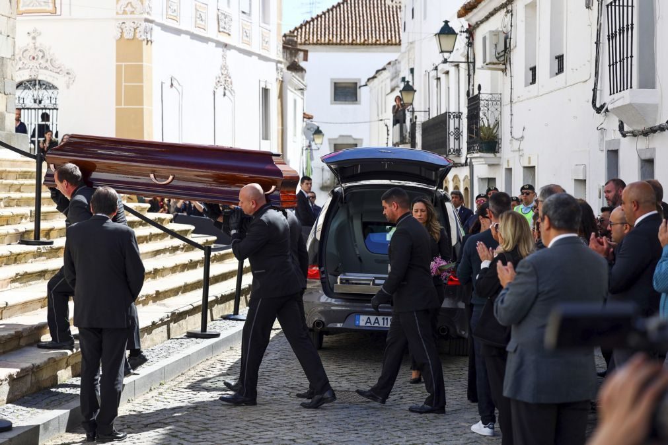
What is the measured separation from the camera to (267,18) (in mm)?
30172

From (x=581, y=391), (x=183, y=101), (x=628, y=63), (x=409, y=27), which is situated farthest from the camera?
(x=409, y=27)

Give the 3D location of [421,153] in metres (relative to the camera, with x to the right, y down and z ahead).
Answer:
(0.89, -0.70, 9.63)

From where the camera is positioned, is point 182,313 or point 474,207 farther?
point 474,207

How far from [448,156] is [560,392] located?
855 inches

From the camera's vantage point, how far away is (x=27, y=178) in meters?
13.5

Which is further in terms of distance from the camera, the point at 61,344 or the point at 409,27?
the point at 409,27

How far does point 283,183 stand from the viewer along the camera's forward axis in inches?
353

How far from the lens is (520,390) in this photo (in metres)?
4.59

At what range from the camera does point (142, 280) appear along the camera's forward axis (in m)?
6.62

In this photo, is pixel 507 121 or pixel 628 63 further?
pixel 507 121

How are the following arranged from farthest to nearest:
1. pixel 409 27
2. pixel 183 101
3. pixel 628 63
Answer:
pixel 409 27
pixel 183 101
pixel 628 63

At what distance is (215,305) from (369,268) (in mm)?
2233

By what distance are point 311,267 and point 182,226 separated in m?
6.23

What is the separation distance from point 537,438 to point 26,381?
404 cm

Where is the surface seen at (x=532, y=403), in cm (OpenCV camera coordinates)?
(94, 86, 454)

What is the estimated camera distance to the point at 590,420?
277 inches

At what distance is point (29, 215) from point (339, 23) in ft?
162

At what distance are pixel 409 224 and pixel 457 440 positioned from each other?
5.65 ft

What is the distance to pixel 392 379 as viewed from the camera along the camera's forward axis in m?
7.61

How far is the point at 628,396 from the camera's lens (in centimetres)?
170

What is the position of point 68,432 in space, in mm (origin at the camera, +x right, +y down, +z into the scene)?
(-1846, 1462, 6645)

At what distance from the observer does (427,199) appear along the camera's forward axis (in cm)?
928
